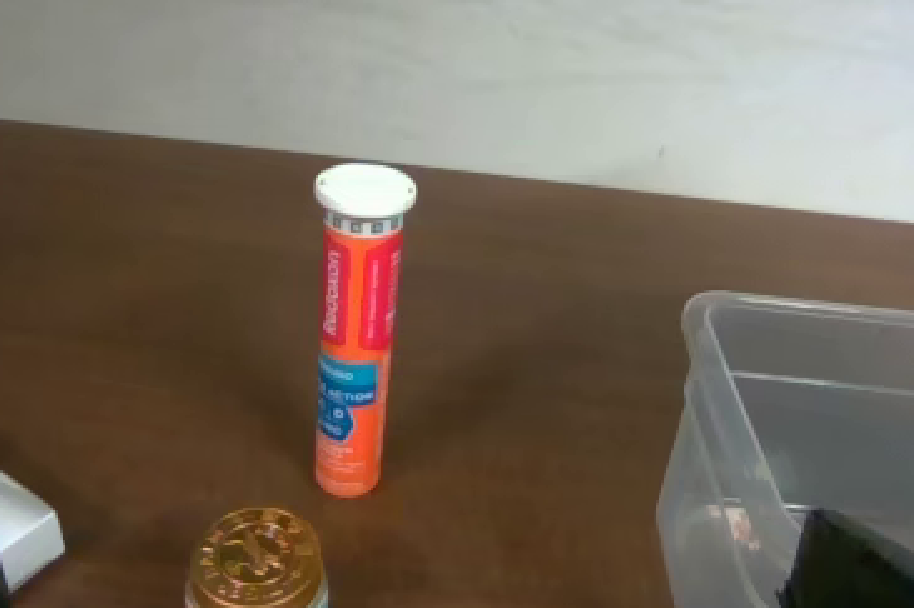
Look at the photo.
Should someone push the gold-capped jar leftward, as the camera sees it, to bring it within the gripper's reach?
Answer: No
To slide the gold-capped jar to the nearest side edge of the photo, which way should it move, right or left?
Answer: Left
